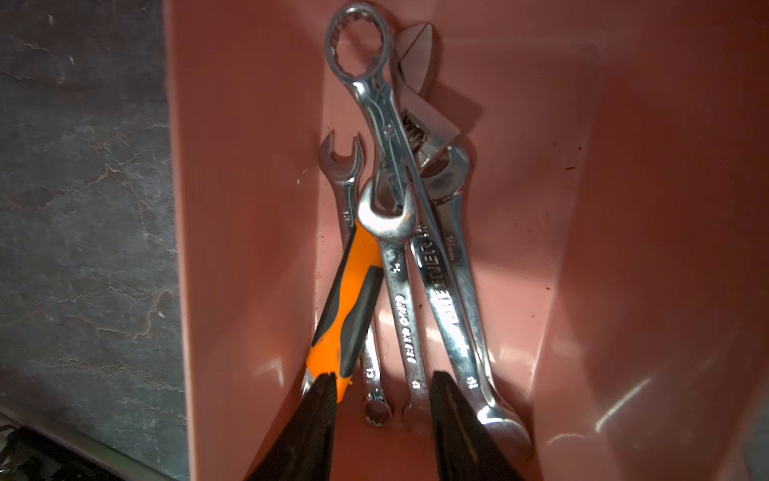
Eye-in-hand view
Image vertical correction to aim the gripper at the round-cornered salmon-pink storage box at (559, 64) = Up
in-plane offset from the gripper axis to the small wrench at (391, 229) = Right: 0.005 m / up: 0.031 m
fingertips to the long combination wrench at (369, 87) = Left: 0.006 m / up: 0.090 m / forward: 0.079 m
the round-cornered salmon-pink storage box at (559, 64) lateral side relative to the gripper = Right
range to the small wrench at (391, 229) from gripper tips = 0.067 m
